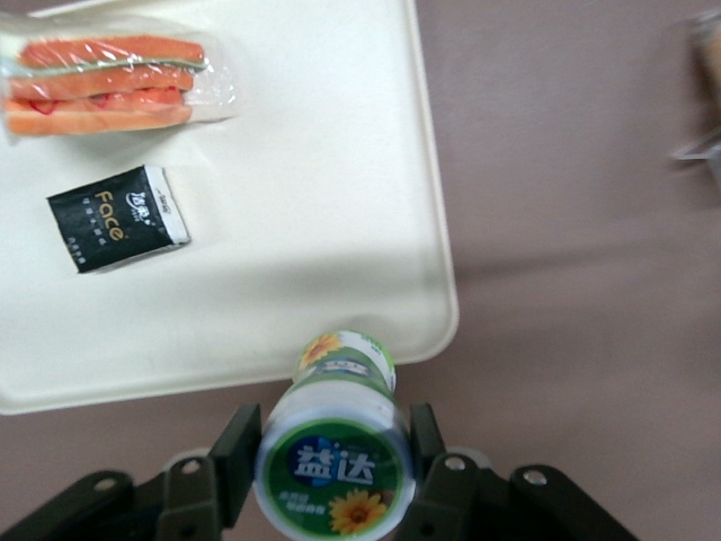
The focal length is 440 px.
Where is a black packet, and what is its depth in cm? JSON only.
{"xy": [116, 216], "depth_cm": 27.9}
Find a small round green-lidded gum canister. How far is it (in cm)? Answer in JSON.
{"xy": [335, 455], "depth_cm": 13.6}
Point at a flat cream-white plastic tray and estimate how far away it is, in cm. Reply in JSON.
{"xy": [293, 225], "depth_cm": 30.1}
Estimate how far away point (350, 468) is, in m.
0.136
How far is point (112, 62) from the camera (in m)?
0.226
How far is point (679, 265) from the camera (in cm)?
28.9
